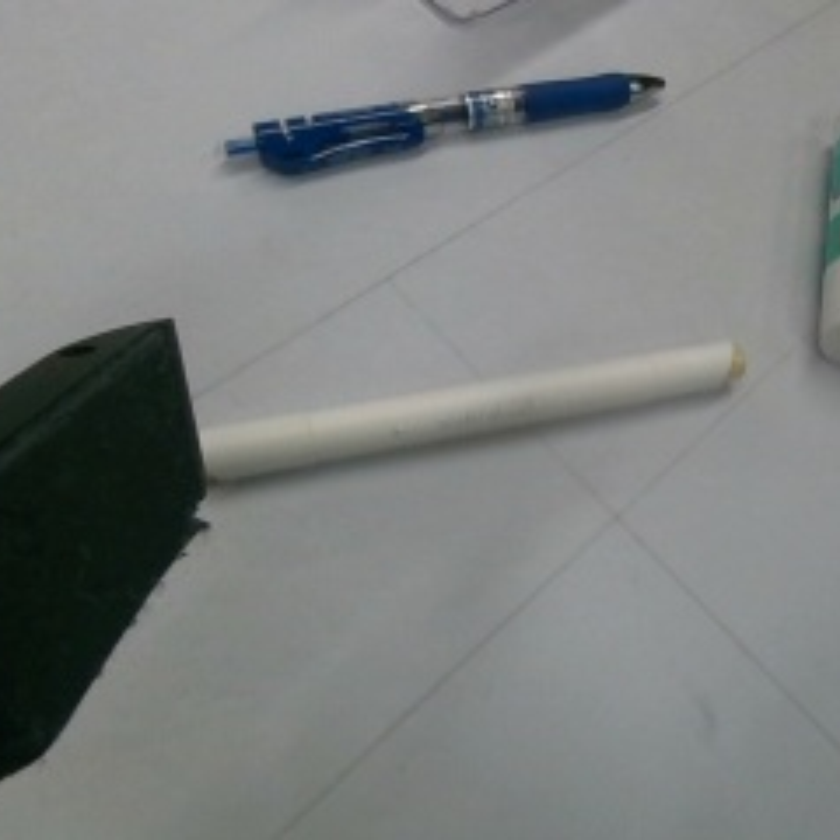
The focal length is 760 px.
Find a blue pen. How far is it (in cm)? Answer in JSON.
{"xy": [302, 145], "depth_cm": 22.2}
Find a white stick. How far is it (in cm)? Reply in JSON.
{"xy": [288, 442], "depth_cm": 18.1}
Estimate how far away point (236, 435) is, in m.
0.178
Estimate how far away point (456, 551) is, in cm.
18.4
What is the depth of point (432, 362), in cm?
20.6
